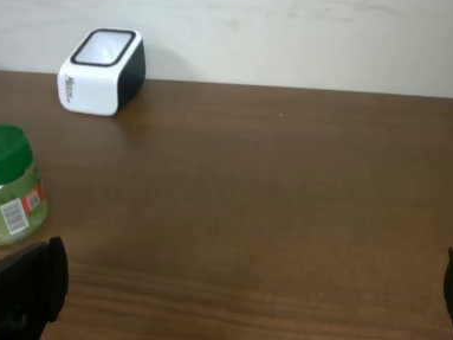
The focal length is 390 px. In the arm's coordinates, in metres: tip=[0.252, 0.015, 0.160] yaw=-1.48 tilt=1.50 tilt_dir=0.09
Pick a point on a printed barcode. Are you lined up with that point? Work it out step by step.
Printed barcode: pixel (11, 209)
Going straight down, the gripper lands: below the image
Offset right in the image ≈ -0.191 m
Offset up in the image ≈ 0.172 m
Image right, in the arm's axes = (cos(yaw), sin(yaw)) = (cos(-1.48), sin(-1.48)) = (0.091, -0.996)
Image up, in the arm's axes = (-sin(yaw), cos(yaw)) = (0.996, 0.091)
Move = offset right * image right + offset up * image up = -0.191 * (0.091, -0.996) + 0.172 * (0.996, 0.091) = (0.154, 0.206) m
Target = tip + move = (0.252, 0.015) + (0.154, 0.206) = (0.406, 0.221) m
Length of the move = sqrt(0.154^2 + 0.206^2) = 0.257 m
Lined up (within 0.02 m)? 0.257 >= 0.02, so no
